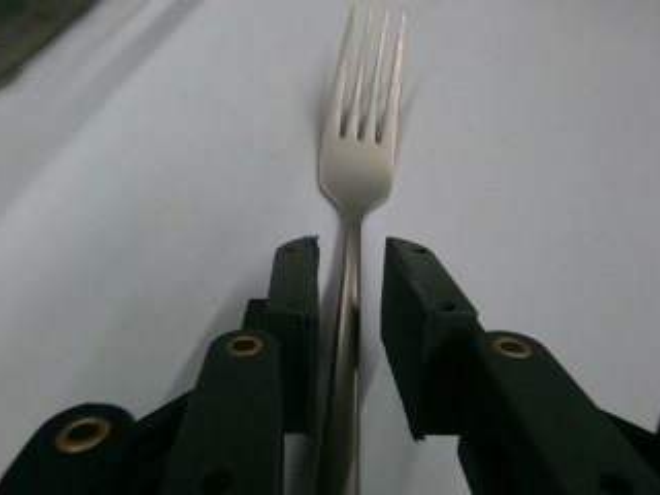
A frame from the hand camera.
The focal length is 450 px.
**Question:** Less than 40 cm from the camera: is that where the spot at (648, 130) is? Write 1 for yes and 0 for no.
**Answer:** 1

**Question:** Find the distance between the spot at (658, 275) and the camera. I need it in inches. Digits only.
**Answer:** 5.5

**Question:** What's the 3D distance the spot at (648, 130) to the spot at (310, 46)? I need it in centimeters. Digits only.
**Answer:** 13.0

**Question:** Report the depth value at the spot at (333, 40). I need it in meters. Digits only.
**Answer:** 0.173

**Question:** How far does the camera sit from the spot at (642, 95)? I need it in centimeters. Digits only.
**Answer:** 17.8

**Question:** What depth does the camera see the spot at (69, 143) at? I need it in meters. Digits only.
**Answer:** 0.136

